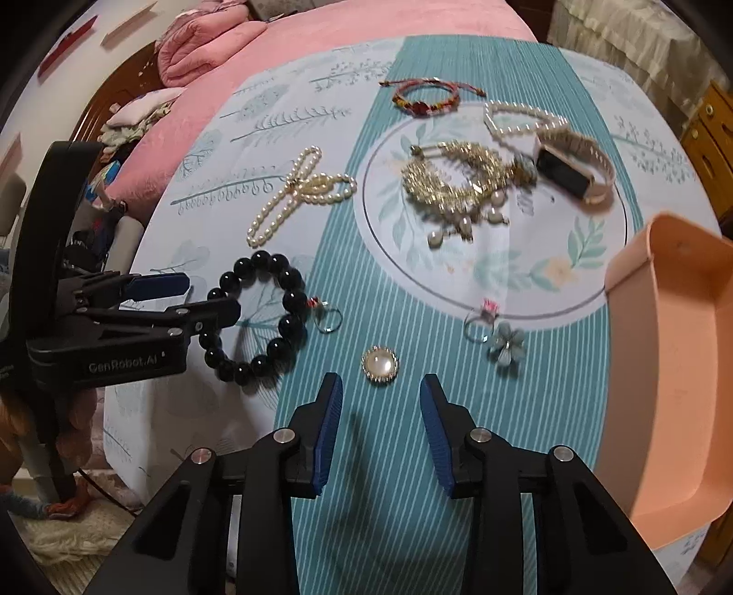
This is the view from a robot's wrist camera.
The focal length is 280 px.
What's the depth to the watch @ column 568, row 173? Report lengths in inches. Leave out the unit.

5.3

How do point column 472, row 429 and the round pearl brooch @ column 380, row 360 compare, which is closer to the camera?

point column 472, row 429

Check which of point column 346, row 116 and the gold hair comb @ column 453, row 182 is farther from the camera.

point column 346, row 116

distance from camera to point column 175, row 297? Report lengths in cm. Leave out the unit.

20.6

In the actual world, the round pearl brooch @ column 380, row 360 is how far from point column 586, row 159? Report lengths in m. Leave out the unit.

0.217

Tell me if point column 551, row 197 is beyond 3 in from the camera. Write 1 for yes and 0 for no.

1

